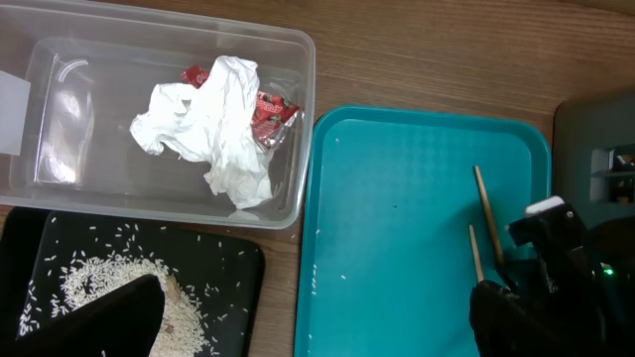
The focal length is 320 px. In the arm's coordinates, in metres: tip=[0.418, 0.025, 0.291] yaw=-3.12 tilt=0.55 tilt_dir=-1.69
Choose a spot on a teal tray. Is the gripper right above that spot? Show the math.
Teal tray: at (393, 199)
Where the gripper would land: (294, 227)
Error right in the image ≈ 0.121 m
Error up in the image ≈ 0.035 m
Image right, in the arm's axes = (cos(yaw), sin(yaw)) = (cos(-3.12), sin(-3.12)) = (-1.000, -0.022)
Image up, in the arm's axes = (-sin(yaw), cos(yaw)) = (0.022, -1.000)
Move = error right · image right + error up · image up = 0.121 · (-1.000, -0.022) + 0.035 · (0.022, -1.000) = (-0.120, -0.038) m
Target = tip + move = (0.418, 0.025) + (-0.120, -0.038) = (0.298, -0.013) m
Length of the move = √((-0.120)² + (-0.038)²) = 0.126 m
Lined up (within 0.02 m)? 0.126 ≥ 0.02, so no
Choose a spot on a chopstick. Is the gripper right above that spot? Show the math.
Chopstick: at (477, 170)
Where the gripper would land: (294, 227)
Error right in the image ≈ 0.230 m
Error up in the image ≈ 0.075 m
Image right, in the arm's axes = (cos(yaw), sin(yaw)) = (cos(-3.12), sin(-3.12)) = (-1.000, -0.022)
Image up, in the arm's axes = (-sin(yaw), cos(yaw)) = (0.022, -1.000)
Move = error right · image right + error up · image up = 0.230 · (-1.000, -0.022) + 0.075 · (0.022, -1.000) = (-0.228, -0.080) m
Target = tip + move = (0.418, 0.025) + (-0.228, -0.080) = (0.190, -0.055) m
Length of the move = √((-0.228)² + (-0.080)²) = 0.242 m
Lined up (within 0.02 m)? 0.242 ≥ 0.02, so no
